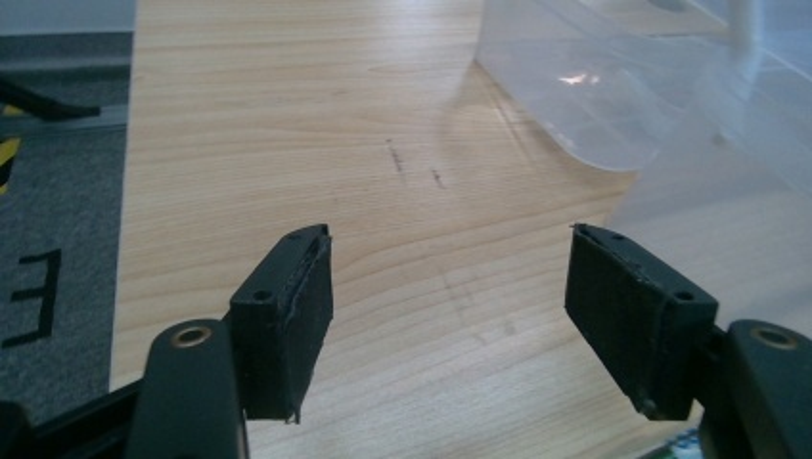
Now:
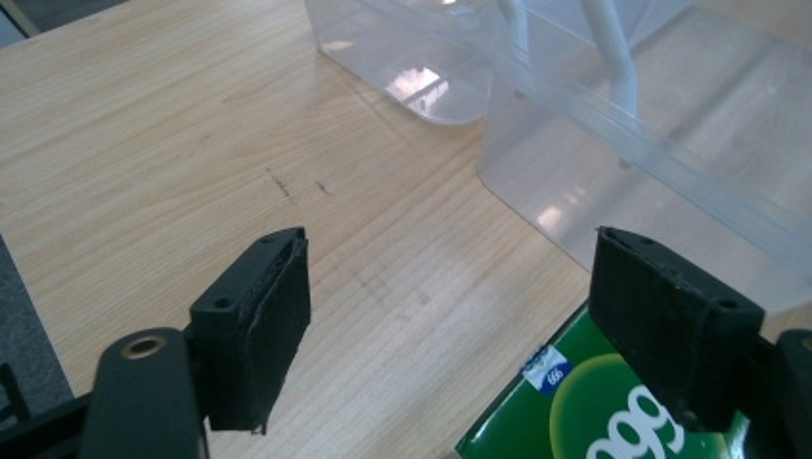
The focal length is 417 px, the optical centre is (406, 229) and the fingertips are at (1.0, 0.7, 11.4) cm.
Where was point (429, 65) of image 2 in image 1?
[587, 108]
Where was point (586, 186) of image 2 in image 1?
[769, 275]
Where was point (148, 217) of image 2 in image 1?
[260, 136]
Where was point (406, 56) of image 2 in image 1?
[567, 92]
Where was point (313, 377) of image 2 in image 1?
[356, 358]
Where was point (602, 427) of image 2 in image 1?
out of view
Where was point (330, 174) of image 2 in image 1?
[448, 168]
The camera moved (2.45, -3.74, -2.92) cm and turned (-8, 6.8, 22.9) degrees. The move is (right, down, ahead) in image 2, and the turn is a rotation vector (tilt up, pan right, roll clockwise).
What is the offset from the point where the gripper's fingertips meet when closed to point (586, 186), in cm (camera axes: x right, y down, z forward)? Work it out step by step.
Match in image 1: (769, 275)
Lens distortion: small
Corrected for the turn = (769, 275) rotated by (8, -6.8, -22.9) degrees = (675, 91)
Shift in y = 91 - 186 = -95 px
Pixels from centre = 91 - 229 = -138 px
Depth = (focal length · move down - pixels from centre · move ahead) / shift = (417 · (-3.74) - (-138) · (-2.92)) / (-95) = (-1559.58 - 402.96) / (-95) = -1962.54 / (-95) = 20.7 cm
Right of the camera = (x - centre x) · depth / focal length = (586 - 406) · 20.7 / 417 = 8.9 cm
Down from the camera = (y - centre y) · depth / focal length = (186 - 229) · 20.7 / 417 = -2.1 cm
Offset = (right, down, depth) - fingertips = (8.9, -2.1, 20.7) - (1.0, 0.7, 11.4) = (7.9, -2.8, 9.3) cm
Between the fingers? no
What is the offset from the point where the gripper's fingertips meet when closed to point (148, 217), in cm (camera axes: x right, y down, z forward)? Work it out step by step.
Match in image 1: (260, 136)
Lens distortion: small
Corrected for the turn = (260, 136) rotated by (8, -6.8, -22.9) degrees = (157, 149)
Shift in y = 149 - 217 = -68 px
Pixels from centre = 149 - 229 = -80 px
Depth = (focal length · move down - pixels from centre · move ahead) / shift = (417 · (-3.74) - (-80) · (-2.92)) / (-68) = (-1559.58 - 233.6) / (-68) = -1793.18 / (-68) = 26.4 cm
Right of the camera = (x - centre x) · depth / focal length = (148 - 406) · 26.4 / 417 = -16.3 cm
Down from the camera = (y - centre y) · depth / focal length = (217 - 229) · 26.4 / 417 = -0.8 cm
Offset = (right, down, depth) - fingertips = (-16.3, -0.8, 26.4) - (1.0, 0.7, 11.4) = (-17.3, -1.5, 15.0) cm
Between the fingers? no
